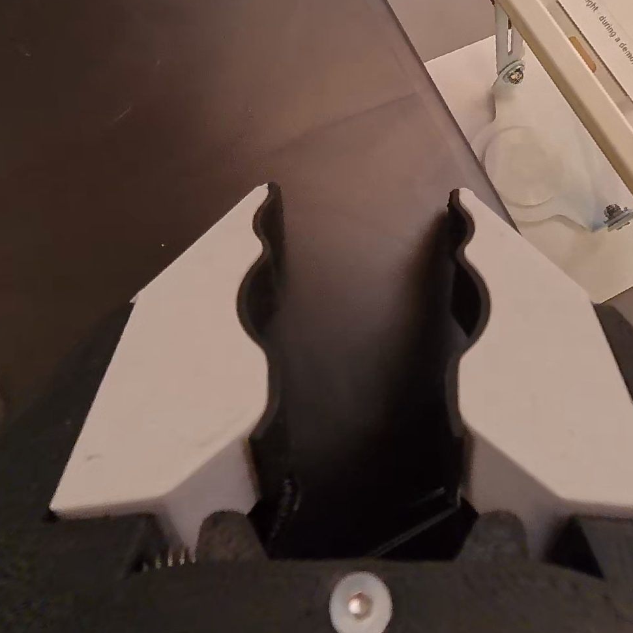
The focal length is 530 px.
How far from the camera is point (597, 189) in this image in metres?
0.366

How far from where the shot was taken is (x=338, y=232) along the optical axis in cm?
15.0

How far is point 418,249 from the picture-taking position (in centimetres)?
14.9

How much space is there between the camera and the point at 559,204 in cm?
36.3

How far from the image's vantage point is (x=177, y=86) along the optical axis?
6.27 inches

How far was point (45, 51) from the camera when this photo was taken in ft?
0.530

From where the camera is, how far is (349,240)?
150 mm

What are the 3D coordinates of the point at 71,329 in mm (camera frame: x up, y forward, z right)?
(-1, 150, -64)

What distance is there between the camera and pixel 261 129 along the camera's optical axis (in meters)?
0.156

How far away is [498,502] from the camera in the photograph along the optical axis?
0.073 meters

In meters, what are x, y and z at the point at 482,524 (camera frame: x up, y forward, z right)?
(-0.023, 0.062, 0.020)
